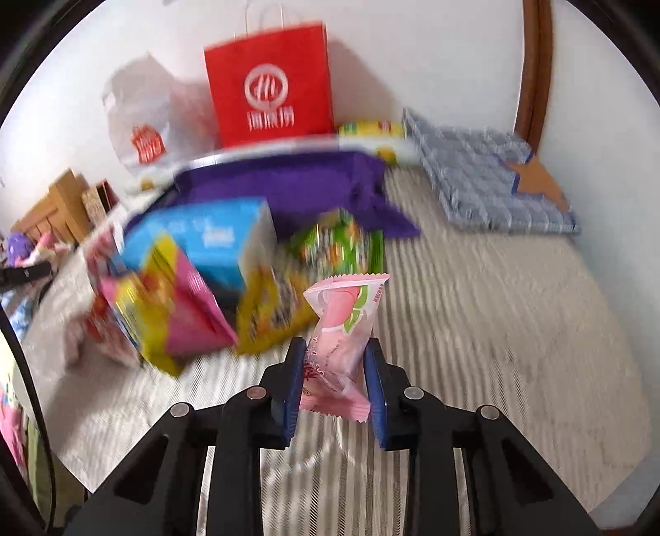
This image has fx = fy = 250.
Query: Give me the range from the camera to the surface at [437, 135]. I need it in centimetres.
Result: Around 35.5 cm.
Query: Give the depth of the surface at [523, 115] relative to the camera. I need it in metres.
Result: 0.378 m.
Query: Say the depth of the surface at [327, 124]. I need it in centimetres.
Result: The depth is 40.6 cm.
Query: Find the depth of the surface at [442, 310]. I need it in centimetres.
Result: 19.5 cm or so.
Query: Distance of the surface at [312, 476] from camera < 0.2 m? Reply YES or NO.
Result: YES
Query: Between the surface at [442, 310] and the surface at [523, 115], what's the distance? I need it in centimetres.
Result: It comes to 57.9 cm.
